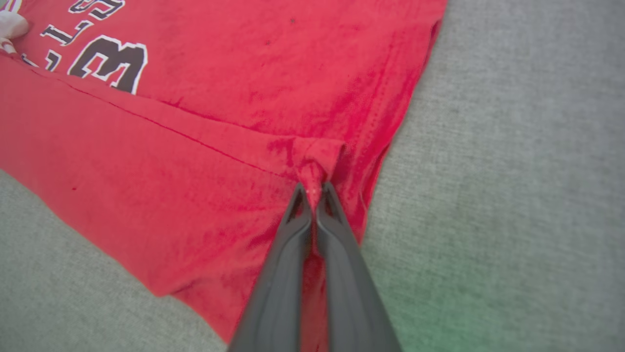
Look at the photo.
Can you tell how far the bunched red hem seen at column 317, row 153 is from the camera?
9.5 centimetres
please estimate depth for the spot at column 391, row 175
9.9 centimetres
Does the camera see the spot at column 76, row 46 from a shorter distance than the spot at column 561, row 69?
no
For this photo, is the spot at column 127, row 302 or the spot at column 552, row 334 closer to the camera?
the spot at column 552, row 334
